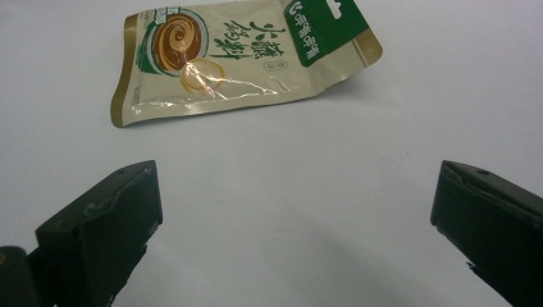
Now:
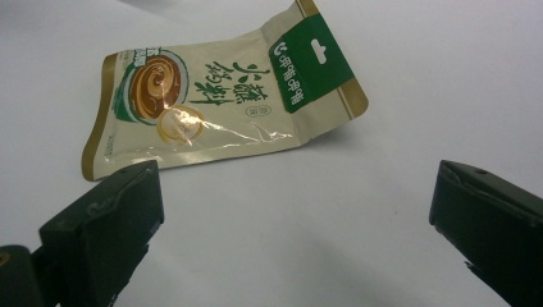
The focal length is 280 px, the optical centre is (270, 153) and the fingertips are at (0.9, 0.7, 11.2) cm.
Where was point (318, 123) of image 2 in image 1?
[333, 73]
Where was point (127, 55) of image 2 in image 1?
[147, 15]
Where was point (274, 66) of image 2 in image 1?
[290, 25]
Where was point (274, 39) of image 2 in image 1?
out of view
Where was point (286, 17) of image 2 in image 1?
out of view
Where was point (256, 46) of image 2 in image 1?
[272, 7]
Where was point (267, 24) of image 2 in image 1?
out of view
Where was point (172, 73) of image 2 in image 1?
[192, 30]
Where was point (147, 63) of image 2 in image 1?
[168, 21]
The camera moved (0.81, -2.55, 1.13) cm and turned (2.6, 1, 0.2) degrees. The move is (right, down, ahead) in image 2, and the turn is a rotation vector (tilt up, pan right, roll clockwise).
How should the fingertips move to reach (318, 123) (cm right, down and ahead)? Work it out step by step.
Same point in image 1: (333, 73)
Lens distortion: small
With the camera's turn undone = (333, 73) rotated by (-2.6, -1, -0.2) degrees = (327, 87)
Parallax in y = 87 − 123 = -36 px
Pixels from centre = 87 − 153 = -66 px
Depth = (focal length × move down − pixels from centre × move ahead) ÷ parallax = (280 × (-2.55) − (-66) × 1.13) ÷ (-36) = (-714 − (-74.58)) ÷ (-36) = -639.42 ÷ (-36) = 17.8 cm
Right of the camera = (x − centre x) × depth ÷ focal length = (318 − 270) × 17.8 ÷ 280 = 3.1 cm
Down from the camera = (y − centre y) × depth ÷ focal length = (123 − 153) × 17.8 ÷ 280 = -1.9 cm
From the fingertips = (right, down, depth) − fingertips = (3.1, -1.9, 17.8) − (0.9, 0.7, 11.2) = (2.2, -2.6, 6.6) cm
Would closing now pinch that exact spot? no
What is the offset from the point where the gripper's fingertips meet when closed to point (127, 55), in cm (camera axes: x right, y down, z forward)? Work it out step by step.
Same point in image 1: (147, 15)
Lens distortion: small
With the camera's turn undone = (147, 15) rotated by (-2.6, -1, -0.2) degrees = (143, 30)
Parallax in y = 30 − 55 = -25 px
Pixels from centre = 30 − 153 = -123 px
Depth = (focal length × move down − pixels from centre × move ahead) ÷ parallax = (280 × (-2.55) − (-123) × 1.13) ÷ (-25) = (-714 − (-138.99)) ÷ (-25) = -575.01 ÷ (-25) = 23.0 cm
Right of the camera ≈ -11.9 cm
Down from the camera ≈ -8.1 cm
From the fingertips = (right, down, depth) − fingertips = (-11.9, -8.1, 23.0) − (0.9, 0.7, 11.2) = (-12.8, -8.8, 11.8) cm
Would closing now pinch that exact spot? no
